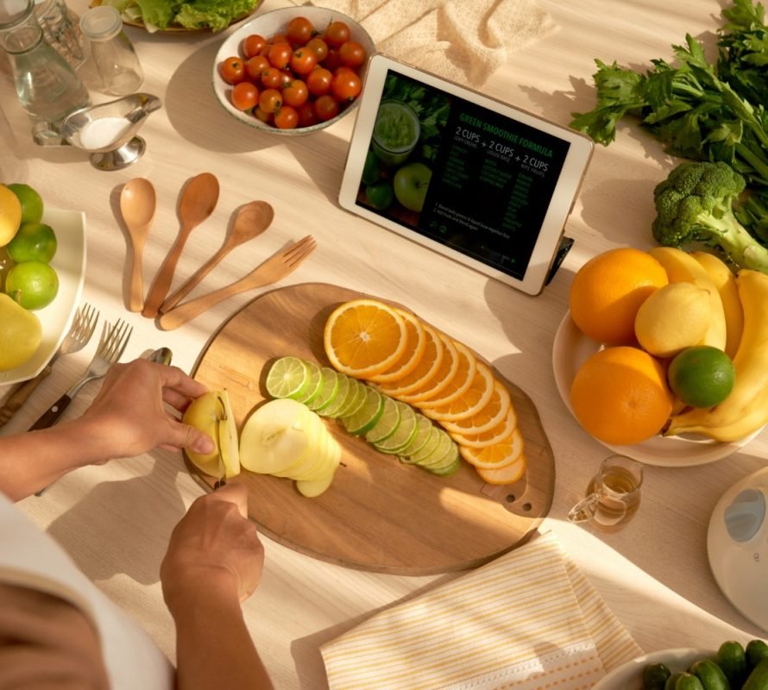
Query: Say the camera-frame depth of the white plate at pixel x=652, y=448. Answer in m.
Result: Approximately 1.14 m.
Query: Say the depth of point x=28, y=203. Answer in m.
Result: Approximately 1.23 m.
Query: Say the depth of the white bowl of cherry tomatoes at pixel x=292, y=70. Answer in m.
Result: Approximately 1.33 m.
